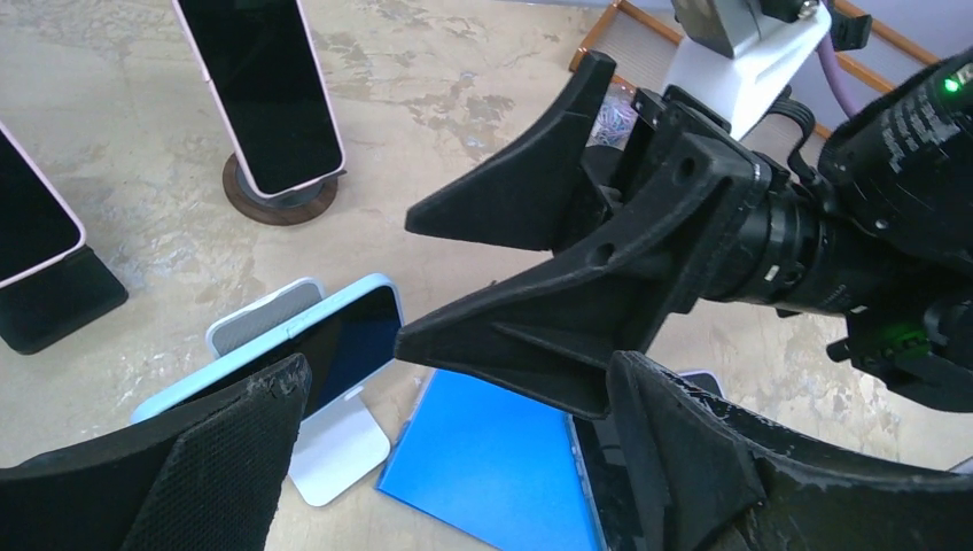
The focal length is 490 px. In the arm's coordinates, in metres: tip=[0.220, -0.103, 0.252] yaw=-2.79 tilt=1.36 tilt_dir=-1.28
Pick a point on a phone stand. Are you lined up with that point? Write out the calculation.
Phone stand: pixel (298, 206)
Spot straight below the gripper: (389, 475)
Gap right in the image ≈ -0.097 m
Gap up in the image ≈ 0.210 m
Image right, in the arm's axes = (cos(yaw), sin(yaw)) = (cos(-2.79), sin(-2.79)) = (-0.939, -0.344)
Image up, in the arm's axes = (-sin(yaw), cos(yaw)) = (0.344, -0.939)
Move = gap right * image right + gap up * image up = -0.097 * (-0.939, -0.344) + 0.210 * (0.344, -0.939) = (0.163, -0.164) m
Goal = tip + move = (0.220, -0.103) + (0.163, -0.164) = (0.383, -0.267) m
Distance to move = sqrt(0.163^2 + (-0.164)^2) = 0.231 m
Lined up (within 0.02 m)? 0.231 >= 0.02, so no
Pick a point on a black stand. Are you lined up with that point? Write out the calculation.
Black stand: pixel (55, 301)
Spot straight below the gripper: (389, 475)
Gap right in the image ≈ -0.237 m
Gap up in the image ≈ 0.103 m
Image right, in the arm's axes = (cos(yaw), sin(yaw)) = (cos(-2.79), sin(-2.79)) = (-0.939, -0.344)
Image up, in the arm's axes = (-sin(yaw), cos(yaw)) = (0.344, -0.939)
Move = gap right * image right + gap up * image up = -0.237 * (-0.939, -0.344) + 0.103 * (0.344, -0.939) = (0.258, -0.015) m
Goal = tip + move = (0.220, -0.103) + (0.258, -0.015) = (0.478, -0.118) m
Distance to move = sqrt(0.258^2 + (-0.015)^2) = 0.258 m
Lined up (within 0.02 m)? 0.258 >= 0.02, so no
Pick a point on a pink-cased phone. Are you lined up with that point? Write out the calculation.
Pink-cased phone: pixel (244, 165)
Spot straight below the gripper: (389, 475)
Gap right in the image ≈ -0.128 m
Gap up in the image ≈ 0.192 m
Image right, in the arm's axes = (cos(yaw), sin(yaw)) = (cos(-2.79), sin(-2.79)) = (-0.939, -0.344)
Image up, in the arm's axes = (-sin(yaw), cos(yaw)) = (0.344, -0.939)
Move = gap right * image right + gap up * image up = -0.128 * (-0.939, -0.344) + 0.192 * (0.344, -0.939) = (0.186, -0.136) m
Goal = tip + move = (0.220, -0.103) + (0.186, -0.136) = (0.406, -0.239) m
Distance to move = sqrt(0.186^2 + (-0.136)^2) = 0.230 m
Lined up (within 0.02 m)? 0.230 >= 0.02, so no
